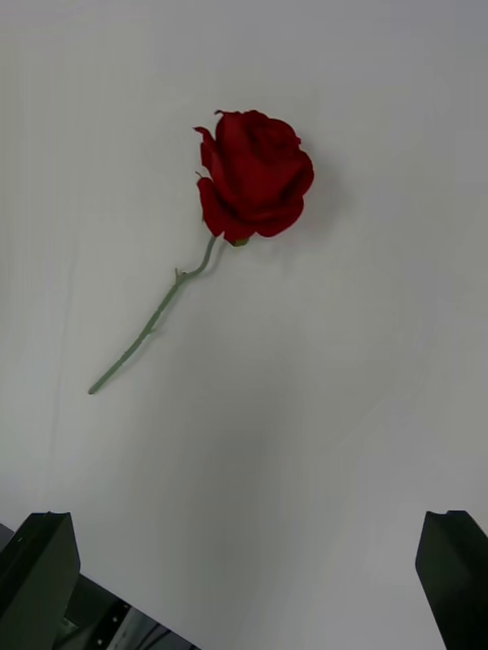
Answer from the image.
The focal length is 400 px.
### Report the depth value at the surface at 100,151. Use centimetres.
36.4

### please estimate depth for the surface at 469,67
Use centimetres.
25.5

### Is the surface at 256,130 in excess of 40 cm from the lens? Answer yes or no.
No.

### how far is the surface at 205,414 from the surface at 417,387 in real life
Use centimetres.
18.3

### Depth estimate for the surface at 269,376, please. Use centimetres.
34.2

